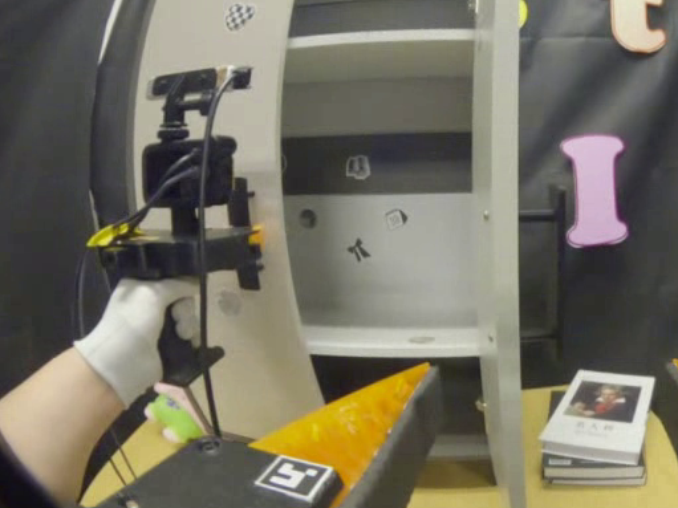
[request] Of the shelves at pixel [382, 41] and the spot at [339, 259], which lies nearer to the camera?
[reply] the shelves at pixel [382, 41]
